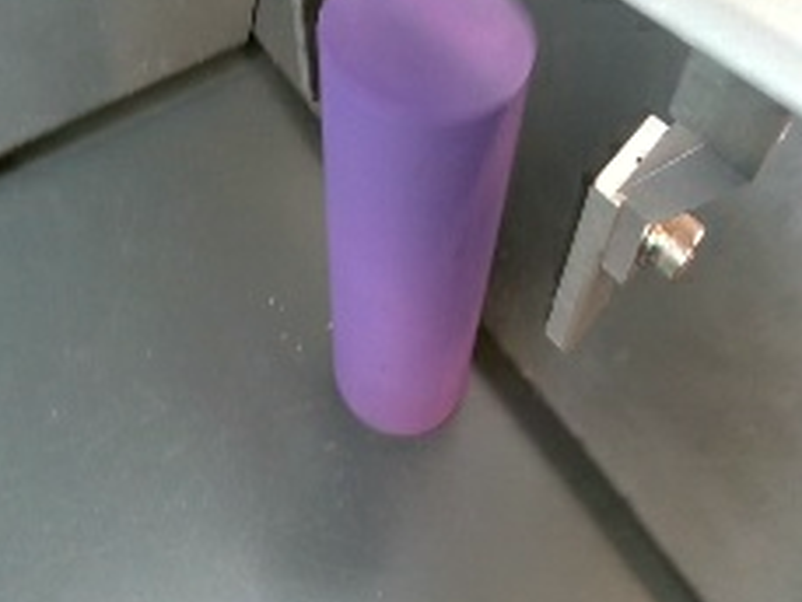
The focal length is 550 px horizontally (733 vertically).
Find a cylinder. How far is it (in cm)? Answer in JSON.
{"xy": [429, 61], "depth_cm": 12.0}
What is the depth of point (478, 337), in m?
0.209
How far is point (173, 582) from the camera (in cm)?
16.0
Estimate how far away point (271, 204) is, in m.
0.235
